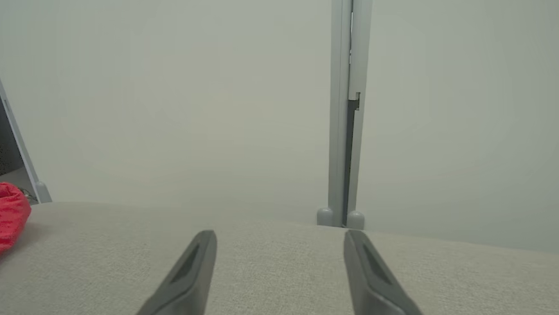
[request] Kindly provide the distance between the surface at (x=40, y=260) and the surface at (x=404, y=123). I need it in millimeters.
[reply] 635 millimeters.
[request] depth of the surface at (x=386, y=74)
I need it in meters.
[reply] 0.63 meters.
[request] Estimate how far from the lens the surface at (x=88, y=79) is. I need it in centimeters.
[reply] 85 centimeters.
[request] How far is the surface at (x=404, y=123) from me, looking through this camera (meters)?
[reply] 0.65 meters.
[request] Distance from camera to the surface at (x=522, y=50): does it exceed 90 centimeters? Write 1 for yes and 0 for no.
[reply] 0
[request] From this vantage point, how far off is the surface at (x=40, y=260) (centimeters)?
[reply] 36 centimeters.
